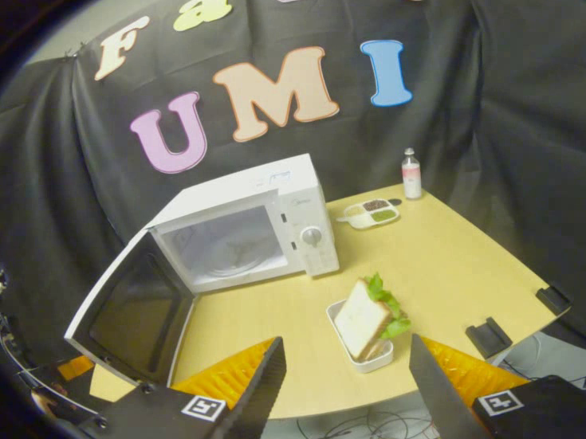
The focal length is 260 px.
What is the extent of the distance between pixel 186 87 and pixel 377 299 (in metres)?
0.92

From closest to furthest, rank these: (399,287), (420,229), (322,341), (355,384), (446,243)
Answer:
(355,384) → (322,341) → (399,287) → (446,243) → (420,229)

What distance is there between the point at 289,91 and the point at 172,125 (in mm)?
434

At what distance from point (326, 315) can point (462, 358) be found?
421mm

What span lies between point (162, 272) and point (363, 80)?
2.895ft

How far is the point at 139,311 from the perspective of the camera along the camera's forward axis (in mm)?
430

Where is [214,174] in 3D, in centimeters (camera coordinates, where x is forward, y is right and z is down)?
(90.1, -29.3, -19.0)

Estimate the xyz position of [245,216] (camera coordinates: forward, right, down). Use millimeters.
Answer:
(828, -158, -13)

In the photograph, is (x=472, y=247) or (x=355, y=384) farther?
(x=472, y=247)

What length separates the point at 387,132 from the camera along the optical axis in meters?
0.83

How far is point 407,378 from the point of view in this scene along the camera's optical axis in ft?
0.97

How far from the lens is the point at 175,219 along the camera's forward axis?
538 mm

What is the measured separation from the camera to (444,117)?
780 millimetres

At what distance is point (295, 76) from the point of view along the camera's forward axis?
718mm

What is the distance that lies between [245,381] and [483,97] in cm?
115.2

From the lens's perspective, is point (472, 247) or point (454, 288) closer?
point (454, 288)

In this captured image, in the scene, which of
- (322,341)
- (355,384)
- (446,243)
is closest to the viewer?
(355,384)

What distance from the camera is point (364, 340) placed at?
0.34m

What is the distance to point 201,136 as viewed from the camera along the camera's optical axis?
2.707 ft

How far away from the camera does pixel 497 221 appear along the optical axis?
2.874ft

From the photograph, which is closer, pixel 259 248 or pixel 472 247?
pixel 472 247

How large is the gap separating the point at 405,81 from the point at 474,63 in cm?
34.0

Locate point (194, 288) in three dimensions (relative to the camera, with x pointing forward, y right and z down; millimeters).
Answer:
(641, -279, 206)
